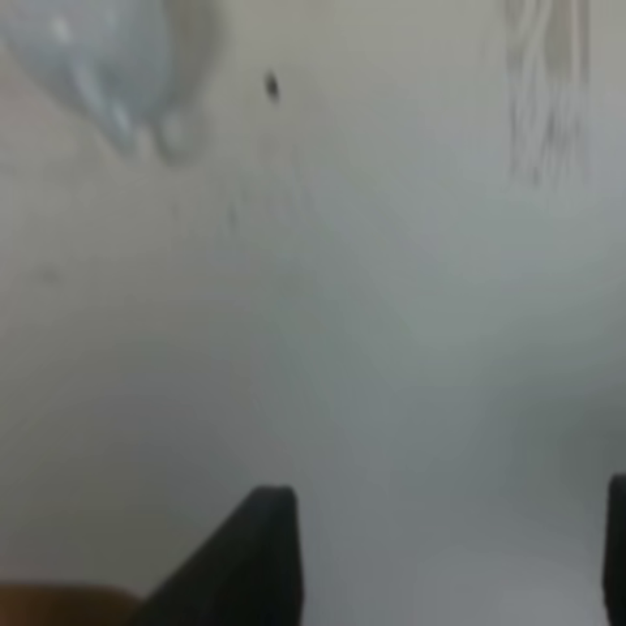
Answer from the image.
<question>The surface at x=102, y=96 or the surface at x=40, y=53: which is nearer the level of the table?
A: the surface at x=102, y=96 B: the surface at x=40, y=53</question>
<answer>A</answer>
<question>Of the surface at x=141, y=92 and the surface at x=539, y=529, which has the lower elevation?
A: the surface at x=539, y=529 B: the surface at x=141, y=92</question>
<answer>A</answer>
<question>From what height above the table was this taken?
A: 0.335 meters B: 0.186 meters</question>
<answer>A</answer>
